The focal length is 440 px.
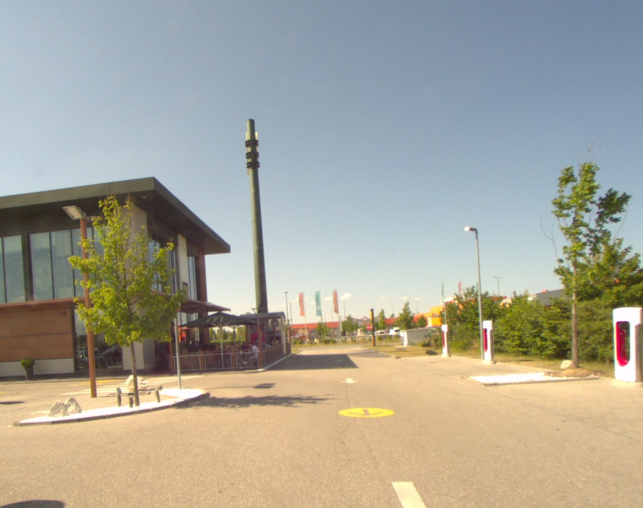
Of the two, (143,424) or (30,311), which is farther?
(30,311)

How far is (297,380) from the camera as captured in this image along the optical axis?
641 inches

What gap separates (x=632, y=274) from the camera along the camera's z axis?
23060 millimetres

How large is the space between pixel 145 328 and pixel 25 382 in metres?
16.0

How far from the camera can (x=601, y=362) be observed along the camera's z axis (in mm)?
17868

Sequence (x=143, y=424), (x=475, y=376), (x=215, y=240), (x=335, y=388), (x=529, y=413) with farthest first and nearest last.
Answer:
1. (x=215, y=240)
2. (x=475, y=376)
3. (x=335, y=388)
4. (x=529, y=413)
5. (x=143, y=424)

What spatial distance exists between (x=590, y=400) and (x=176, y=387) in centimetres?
1234

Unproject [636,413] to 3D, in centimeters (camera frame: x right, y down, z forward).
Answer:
(559, 293, 860)

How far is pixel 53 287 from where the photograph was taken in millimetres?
21729

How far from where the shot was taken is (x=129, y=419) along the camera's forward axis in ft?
28.1

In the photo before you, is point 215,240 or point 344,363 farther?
point 215,240

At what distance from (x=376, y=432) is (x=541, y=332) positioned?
50.4 ft

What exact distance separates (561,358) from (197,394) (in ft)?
51.5

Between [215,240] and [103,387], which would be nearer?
[103,387]

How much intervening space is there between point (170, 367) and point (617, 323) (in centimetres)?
1956

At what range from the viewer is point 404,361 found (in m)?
25.7

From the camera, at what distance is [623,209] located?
14490 mm

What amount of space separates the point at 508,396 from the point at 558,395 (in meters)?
1.05

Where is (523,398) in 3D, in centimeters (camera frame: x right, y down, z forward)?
(464, 343, 1083)

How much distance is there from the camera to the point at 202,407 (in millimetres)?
10051

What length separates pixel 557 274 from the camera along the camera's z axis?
15287 mm

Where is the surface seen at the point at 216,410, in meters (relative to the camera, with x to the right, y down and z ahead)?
(-2.43, 3.54, 9.51)

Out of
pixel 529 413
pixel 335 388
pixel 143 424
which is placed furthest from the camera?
pixel 335 388
